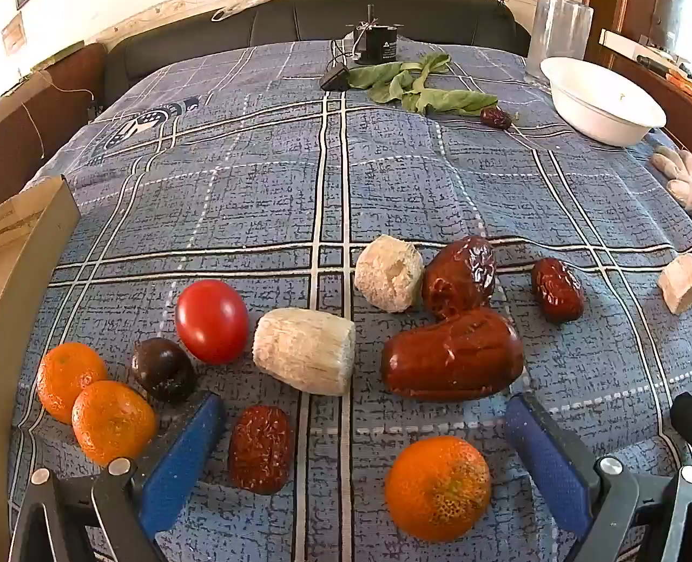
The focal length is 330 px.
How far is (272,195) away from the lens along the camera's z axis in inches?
7.24

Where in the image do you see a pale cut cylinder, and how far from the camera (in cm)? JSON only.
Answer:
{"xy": [304, 351], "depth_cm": 10.0}

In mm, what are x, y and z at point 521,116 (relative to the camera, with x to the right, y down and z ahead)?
(165, -162, 259)

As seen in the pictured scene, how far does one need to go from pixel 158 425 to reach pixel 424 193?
0.562ft

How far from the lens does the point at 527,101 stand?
0.29 metres

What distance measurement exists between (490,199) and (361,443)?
0.494ft

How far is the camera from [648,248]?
0.490 feet

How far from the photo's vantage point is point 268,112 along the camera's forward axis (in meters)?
0.26

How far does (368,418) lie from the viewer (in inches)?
4.15

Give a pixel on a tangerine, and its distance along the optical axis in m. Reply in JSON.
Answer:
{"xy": [438, 489], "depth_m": 0.069}

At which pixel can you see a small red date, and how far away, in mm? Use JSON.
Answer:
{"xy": [259, 448], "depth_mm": 87}

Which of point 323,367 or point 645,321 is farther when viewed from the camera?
point 645,321

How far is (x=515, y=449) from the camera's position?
0.290 feet

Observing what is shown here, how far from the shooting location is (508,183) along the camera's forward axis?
7.47 inches

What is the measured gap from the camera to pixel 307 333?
10.2 cm

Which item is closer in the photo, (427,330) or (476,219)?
(427,330)

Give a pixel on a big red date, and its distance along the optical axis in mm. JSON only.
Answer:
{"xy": [453, 355], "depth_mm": 94}

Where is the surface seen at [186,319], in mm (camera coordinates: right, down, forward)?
(-56, 13, 106)

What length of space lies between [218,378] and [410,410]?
0.07 metres

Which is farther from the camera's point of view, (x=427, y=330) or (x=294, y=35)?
(x=294, y=35)

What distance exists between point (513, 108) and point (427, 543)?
1.149ft

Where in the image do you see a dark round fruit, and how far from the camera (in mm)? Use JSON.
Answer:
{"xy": [163, 369], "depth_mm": 101}

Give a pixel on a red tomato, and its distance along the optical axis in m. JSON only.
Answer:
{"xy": [212, 321], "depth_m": 0.107}
